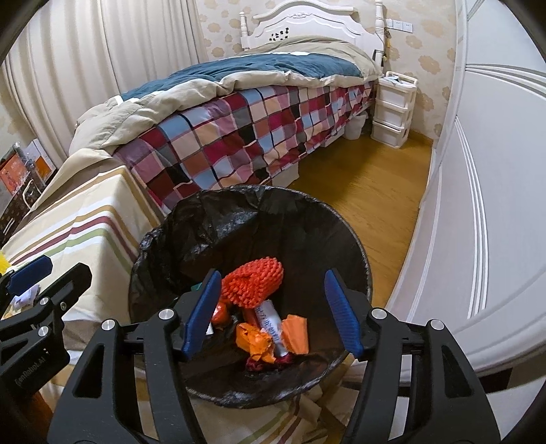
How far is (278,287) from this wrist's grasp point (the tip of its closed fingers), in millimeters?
170

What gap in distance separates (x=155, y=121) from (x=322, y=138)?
803mm

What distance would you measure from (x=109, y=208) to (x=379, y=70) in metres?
1.76

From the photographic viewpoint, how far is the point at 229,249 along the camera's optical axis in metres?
0.30

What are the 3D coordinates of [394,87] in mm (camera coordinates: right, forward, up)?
(845, 1075, 931)

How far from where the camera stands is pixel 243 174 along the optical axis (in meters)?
0.66

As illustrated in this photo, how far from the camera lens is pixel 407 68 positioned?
1112 mm

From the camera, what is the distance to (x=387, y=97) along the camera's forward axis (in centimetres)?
117.9

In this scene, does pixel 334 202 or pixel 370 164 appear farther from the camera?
pixel 370 164

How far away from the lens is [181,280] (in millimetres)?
274

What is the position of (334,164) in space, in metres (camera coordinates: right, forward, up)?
(0.389, 1.272, 0.354)

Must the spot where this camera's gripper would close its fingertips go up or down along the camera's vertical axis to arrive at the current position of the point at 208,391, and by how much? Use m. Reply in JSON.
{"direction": "down", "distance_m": 0.114}

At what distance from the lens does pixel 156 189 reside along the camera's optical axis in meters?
0.45

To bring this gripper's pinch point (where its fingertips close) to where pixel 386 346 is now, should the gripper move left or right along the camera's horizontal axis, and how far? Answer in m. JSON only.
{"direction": "right", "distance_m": 0.037}

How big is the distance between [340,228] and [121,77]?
2138mm

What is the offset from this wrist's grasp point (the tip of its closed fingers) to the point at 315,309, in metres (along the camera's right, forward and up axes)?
(0.051, 0.111, -0.074)

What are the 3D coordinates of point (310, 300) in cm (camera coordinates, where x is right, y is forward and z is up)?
(4.6, 25.2, -10.1)

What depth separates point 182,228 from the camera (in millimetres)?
276

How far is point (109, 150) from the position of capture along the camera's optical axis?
0.33m

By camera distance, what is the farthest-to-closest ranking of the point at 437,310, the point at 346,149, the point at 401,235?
the point at 346,149
the point at 401,235
the point at 437,310

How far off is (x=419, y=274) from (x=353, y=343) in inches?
21.59

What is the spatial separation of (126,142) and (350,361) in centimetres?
88.7

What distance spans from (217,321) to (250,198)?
0.18 metres

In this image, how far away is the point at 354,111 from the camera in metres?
1.16

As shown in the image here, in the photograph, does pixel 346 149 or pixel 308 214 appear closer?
pixel 308 214

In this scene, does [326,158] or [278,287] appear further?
[326,158]

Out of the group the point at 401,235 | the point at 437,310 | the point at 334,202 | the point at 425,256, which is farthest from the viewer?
the point at 334,202
